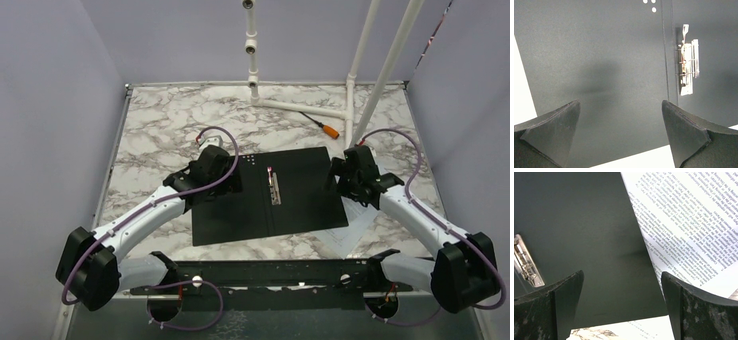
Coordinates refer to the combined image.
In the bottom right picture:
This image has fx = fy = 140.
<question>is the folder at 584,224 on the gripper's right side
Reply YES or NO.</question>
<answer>NO.</answer>
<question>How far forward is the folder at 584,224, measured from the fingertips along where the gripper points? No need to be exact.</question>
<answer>I'd say 9 cm.</answer>
